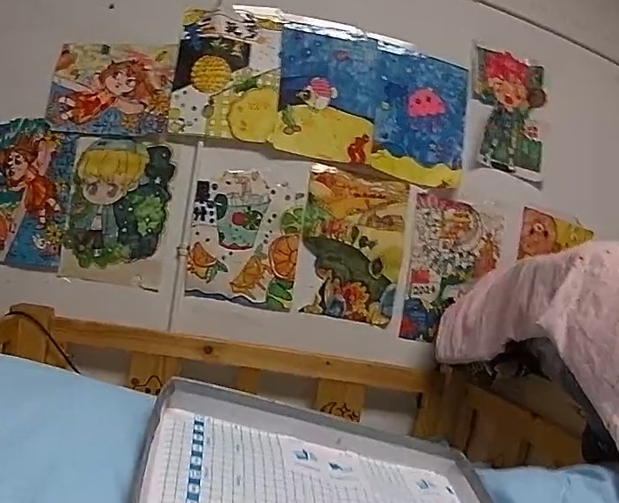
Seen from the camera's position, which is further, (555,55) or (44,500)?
(555,55)

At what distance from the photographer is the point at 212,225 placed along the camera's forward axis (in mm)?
1284

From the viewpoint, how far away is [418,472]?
0.569m

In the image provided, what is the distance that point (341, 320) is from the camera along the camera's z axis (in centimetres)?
133.0

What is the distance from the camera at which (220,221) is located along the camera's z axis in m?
1.287

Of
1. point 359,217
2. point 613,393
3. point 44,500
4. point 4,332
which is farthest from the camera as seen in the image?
point 359,217

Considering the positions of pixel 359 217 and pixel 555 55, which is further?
pixel 555 55

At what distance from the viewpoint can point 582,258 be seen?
0.832 m

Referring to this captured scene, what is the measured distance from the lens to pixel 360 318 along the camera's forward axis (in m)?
1.337

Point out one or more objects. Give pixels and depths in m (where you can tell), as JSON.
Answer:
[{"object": "blue bedsheet", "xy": [42, 452], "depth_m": 0.362}, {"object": "tray", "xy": [481, 479]}]

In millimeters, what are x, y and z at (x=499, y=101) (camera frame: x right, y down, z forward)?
(527, -430, 1416)

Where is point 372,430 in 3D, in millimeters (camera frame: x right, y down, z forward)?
(72, 191, 575)

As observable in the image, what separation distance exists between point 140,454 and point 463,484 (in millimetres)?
356

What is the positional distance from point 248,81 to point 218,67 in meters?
0.082

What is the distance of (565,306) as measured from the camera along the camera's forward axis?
32.04 inches

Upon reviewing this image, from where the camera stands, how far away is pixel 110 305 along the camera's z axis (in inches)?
48.80

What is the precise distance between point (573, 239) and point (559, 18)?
68.1 cm

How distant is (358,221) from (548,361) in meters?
0.596
